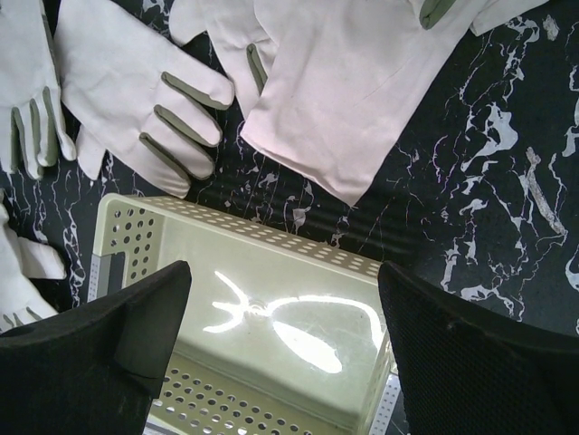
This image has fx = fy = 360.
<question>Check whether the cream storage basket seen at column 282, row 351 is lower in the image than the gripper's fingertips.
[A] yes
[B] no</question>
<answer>[A]</answer>
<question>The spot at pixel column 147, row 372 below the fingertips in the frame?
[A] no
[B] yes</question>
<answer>[B]</answer>
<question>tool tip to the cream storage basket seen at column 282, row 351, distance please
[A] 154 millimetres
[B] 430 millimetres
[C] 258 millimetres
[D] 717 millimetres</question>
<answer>[C]</answer>
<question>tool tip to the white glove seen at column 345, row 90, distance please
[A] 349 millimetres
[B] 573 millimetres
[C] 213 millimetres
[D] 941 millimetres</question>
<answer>[C]</answer>
